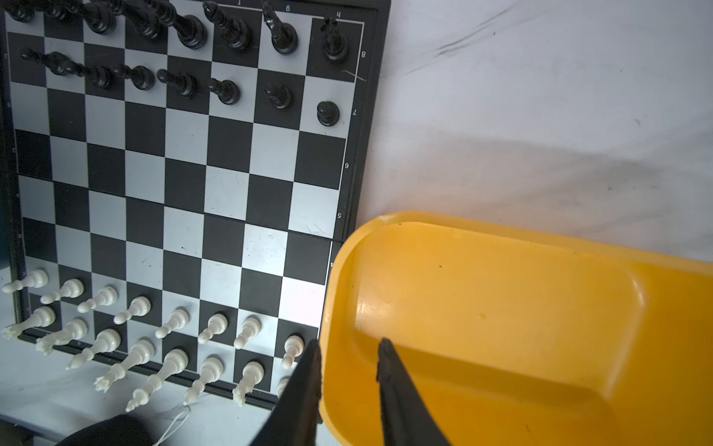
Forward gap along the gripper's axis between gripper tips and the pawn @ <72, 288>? That'd be 4 in.
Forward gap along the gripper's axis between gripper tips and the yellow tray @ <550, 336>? That'd be 3 in.
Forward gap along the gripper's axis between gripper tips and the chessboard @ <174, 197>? That'd be 5 in.
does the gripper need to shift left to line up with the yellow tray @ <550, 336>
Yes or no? no
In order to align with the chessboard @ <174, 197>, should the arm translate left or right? Going by the photo, left.
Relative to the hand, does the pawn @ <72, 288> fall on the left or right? Left, no doubt.
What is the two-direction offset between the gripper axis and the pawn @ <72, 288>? You'd move 10 in to the left and 3 in down.
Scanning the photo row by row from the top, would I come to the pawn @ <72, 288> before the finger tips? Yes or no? Yes.
